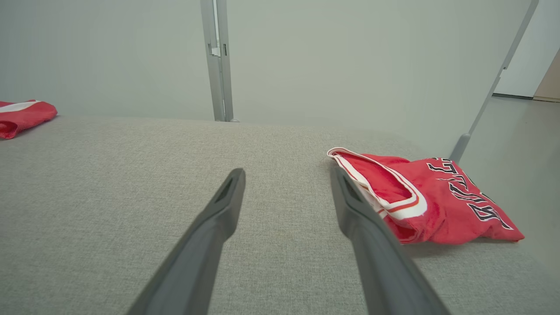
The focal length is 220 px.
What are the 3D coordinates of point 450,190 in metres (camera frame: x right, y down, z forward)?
(0.219, 0.044, 0.268)

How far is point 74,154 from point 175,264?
1.321ft

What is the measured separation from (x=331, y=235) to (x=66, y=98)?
107.3 cm

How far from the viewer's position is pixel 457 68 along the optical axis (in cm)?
73.2

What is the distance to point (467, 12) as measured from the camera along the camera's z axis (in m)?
0.646

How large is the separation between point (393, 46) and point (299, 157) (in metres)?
0.611

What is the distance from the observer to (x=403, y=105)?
31.80 inches

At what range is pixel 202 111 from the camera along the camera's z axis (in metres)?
0.817

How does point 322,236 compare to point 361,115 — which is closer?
point 322,236

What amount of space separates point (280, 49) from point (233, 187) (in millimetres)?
725

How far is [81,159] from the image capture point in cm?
32.0

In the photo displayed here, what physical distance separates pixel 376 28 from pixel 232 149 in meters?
0.642

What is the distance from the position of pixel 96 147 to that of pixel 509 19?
118.3cm

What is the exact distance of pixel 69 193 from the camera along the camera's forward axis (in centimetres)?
26.0

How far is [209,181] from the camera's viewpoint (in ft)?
0.957

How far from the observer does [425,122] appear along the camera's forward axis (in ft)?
2.762

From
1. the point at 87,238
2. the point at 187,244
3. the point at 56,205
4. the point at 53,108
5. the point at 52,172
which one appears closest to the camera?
the point at 187,244

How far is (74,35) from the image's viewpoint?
0.676 m

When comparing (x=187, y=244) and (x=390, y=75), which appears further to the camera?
(x=390, y=75)

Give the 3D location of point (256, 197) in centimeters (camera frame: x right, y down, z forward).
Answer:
(-2.9, 5.2, 27.4)

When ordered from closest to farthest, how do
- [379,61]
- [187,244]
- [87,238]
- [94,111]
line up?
[187,244]
[87,238]
[379,61]
[94,111]

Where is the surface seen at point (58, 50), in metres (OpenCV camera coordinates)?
(-0.758, -0.365, 0.697)

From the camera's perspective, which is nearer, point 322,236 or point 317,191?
point 322,236
